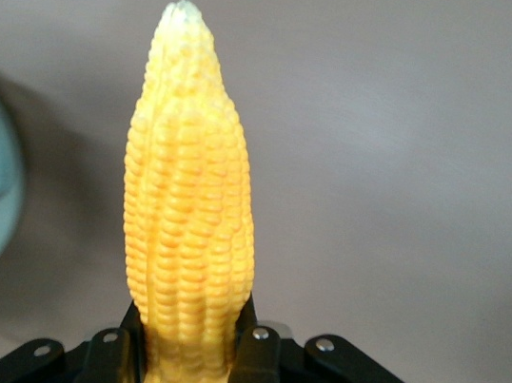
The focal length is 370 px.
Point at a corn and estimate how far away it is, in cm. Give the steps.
Pixel: (188, 220)
Opposite edges: (125, 201), (249, 196)
Apparent span = √((249 − 125)² + (201 − 196)²) = 124 px
Physical span ≈ 4.1 cm
Distance from the camera = focal length × physical span / apparent span = 370 × 4.1 / 124 = 12.2 cm
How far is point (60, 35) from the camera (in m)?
0.322
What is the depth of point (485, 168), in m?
0.329
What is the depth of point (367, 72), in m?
0.318
